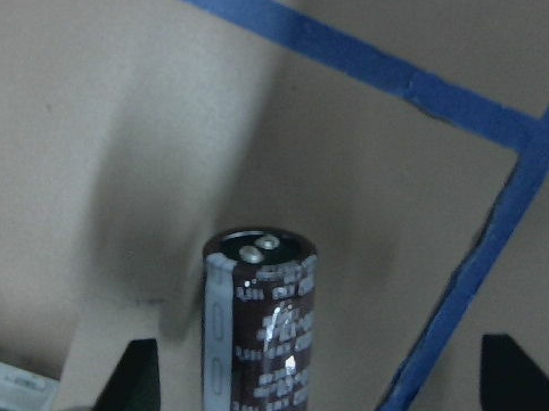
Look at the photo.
Is the capacitor at pixel (260, 268) leftward or rightward of the gripper?
Left.
